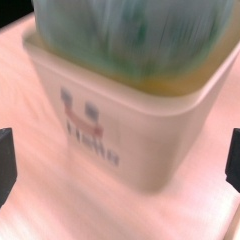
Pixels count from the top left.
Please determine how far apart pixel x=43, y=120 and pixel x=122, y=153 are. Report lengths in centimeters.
about 16.4 centimeters

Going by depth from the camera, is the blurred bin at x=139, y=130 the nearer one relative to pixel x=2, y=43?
yes

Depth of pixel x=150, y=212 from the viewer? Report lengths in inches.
about 8.9 inches

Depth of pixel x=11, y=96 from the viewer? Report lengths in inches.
about 13.7 inches

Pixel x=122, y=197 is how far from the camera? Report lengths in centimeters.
about 23.7 centimeters

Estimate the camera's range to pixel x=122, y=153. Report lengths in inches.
about 7.7 inches

